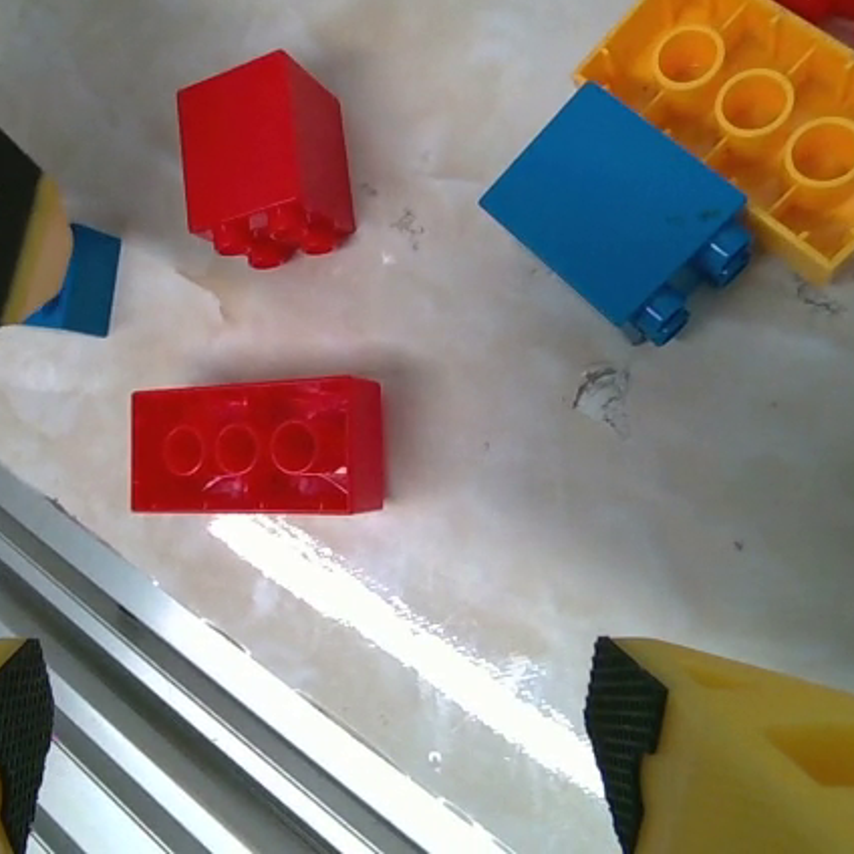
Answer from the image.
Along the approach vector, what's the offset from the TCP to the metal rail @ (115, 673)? 109 millimeters.
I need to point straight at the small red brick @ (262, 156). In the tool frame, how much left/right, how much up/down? 13 millimeters left, then 39 millimeters up.
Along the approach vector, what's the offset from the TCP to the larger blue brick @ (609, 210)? 79 millimeters.
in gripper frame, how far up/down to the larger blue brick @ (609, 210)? 36 millimeters up.
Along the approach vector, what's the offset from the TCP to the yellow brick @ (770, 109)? 89 millimeters.
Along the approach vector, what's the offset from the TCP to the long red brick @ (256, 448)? 97 millimeters.
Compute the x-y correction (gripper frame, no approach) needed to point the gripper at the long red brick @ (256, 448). 15 millimeters left, then 26 millimeters down.
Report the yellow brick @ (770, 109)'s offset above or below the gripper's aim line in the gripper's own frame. 53 millimeters up.
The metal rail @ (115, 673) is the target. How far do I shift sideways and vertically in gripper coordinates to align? 61 millimeters left, then 113 millimeters down.
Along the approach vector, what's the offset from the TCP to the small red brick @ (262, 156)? 122 millimeters.
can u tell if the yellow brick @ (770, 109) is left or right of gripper Right.
